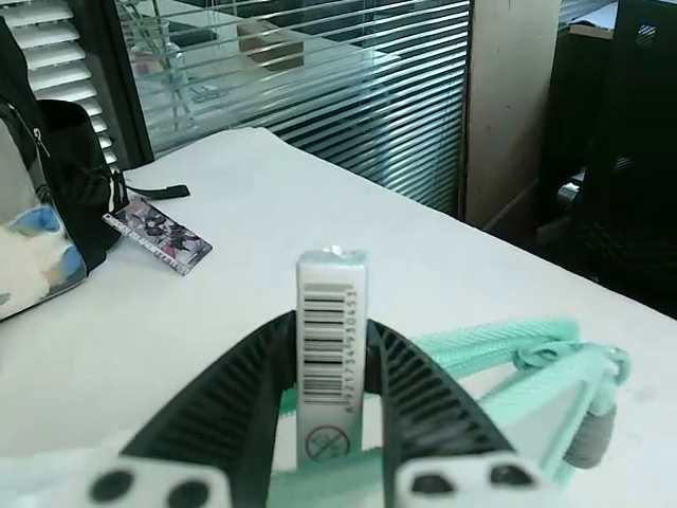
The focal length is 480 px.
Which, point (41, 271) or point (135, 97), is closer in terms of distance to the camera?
point (41, 271)

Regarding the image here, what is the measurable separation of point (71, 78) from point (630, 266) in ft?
2.475

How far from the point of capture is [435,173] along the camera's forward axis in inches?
42.94

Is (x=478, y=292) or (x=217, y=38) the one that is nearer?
(x=478, y=292)

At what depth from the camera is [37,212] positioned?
0.397 meters

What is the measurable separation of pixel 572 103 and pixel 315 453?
136.4 centimetres

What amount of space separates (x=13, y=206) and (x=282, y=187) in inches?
10.95

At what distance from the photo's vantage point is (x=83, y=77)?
0.568 m

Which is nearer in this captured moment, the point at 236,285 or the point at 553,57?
the point at 236,285

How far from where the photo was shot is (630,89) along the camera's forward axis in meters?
0.556

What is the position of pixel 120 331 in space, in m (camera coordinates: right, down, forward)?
(-0.194, 0.065, 0.405)

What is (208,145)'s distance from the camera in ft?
2.200

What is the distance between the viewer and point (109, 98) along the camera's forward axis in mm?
579

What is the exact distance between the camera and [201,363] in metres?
0.380

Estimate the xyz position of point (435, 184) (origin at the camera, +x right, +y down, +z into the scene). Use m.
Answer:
(0.199, -0.162, 1.110)

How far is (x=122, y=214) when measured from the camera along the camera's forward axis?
47.1 centimetres

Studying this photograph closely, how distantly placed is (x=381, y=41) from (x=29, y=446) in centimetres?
77.7
